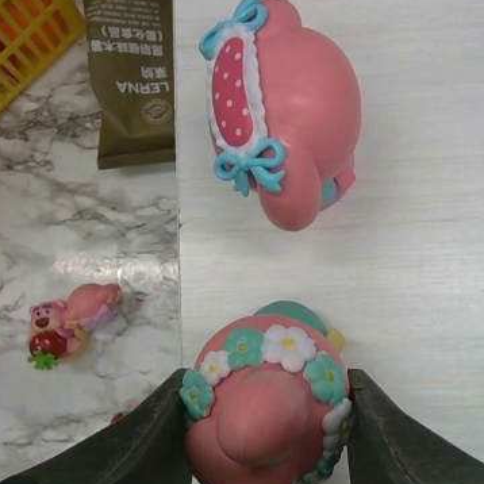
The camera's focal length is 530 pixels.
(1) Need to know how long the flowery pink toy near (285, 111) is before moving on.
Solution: Probably 0.060 m.
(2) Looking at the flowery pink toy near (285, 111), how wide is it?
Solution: I'd put it at 0.042 m.
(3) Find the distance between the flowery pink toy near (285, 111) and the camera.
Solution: That's 0.119 m.
